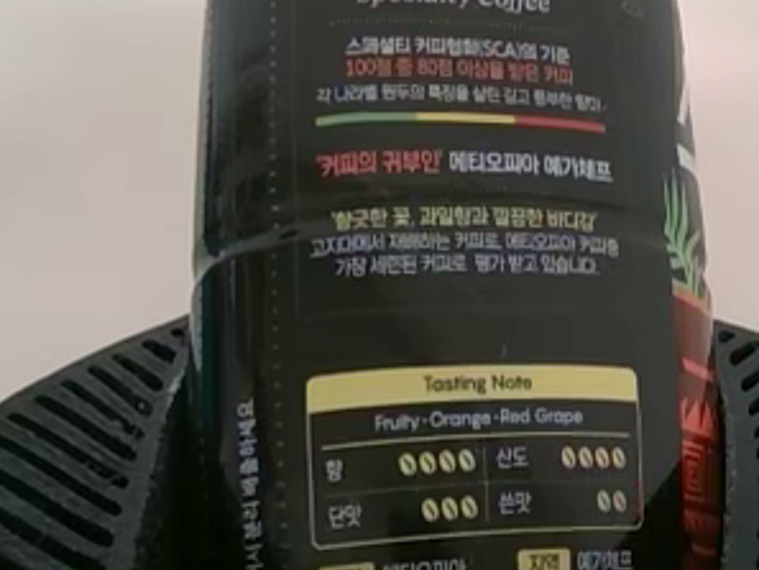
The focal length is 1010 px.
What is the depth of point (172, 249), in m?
0.282
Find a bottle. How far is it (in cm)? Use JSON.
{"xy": [456, 410], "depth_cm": 9.2}
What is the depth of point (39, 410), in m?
0.101
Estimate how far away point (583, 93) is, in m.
0.102
